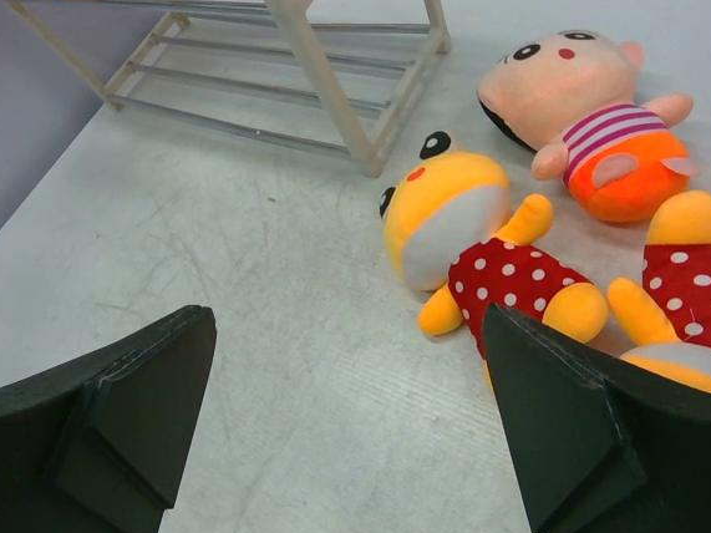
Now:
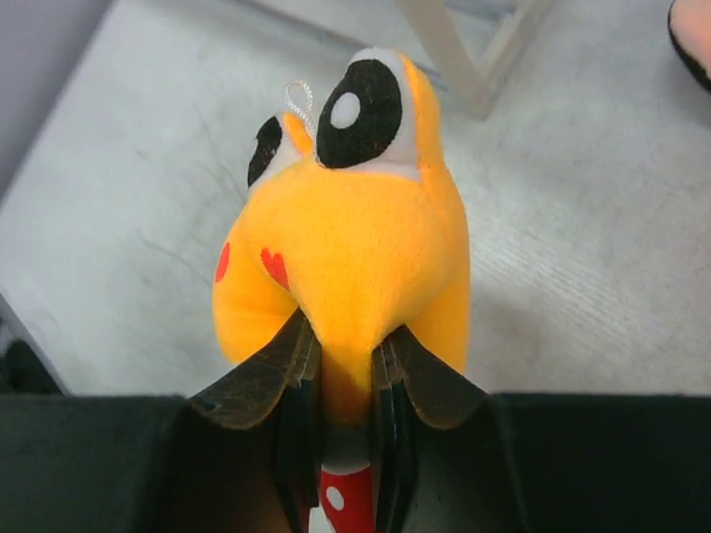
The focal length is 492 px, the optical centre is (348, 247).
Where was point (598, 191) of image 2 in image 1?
hidden
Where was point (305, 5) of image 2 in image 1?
[244, 119]
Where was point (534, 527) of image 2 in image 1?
on the gripper
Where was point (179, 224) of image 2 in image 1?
[132, 283]
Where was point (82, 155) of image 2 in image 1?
[41, 242]
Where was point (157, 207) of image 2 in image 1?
[111, 273]
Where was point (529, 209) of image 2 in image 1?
hidden
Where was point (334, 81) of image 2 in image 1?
[266, 165]
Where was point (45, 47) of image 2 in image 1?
[16, 161]
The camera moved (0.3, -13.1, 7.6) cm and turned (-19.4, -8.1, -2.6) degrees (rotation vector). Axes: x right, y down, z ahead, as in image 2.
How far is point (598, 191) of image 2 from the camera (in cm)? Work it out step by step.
Match in image 1: hidden, so can't triangulate
Estimated depth ~ 30.6 cm
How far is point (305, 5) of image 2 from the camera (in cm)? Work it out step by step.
Match in image 1: (244, 119)
Lens distortion: small
Corrected for the turn = (244, 119) rotated by (19.4, 8.1, 2.6) degrees = (315, -84)
Disparity in y = -84 - 5 = -89 px
Pixels from centre = -84 - 247 = -331 px
Depth = (focal length * move down - pixels from centre * move ahead) / disparity = (492 * (-13.1) - (-331) * 7.6) / (-89) = (-6445.2 - (-2515.6)) / (-89) = -3929.6 / (-89) = 44.2 cm
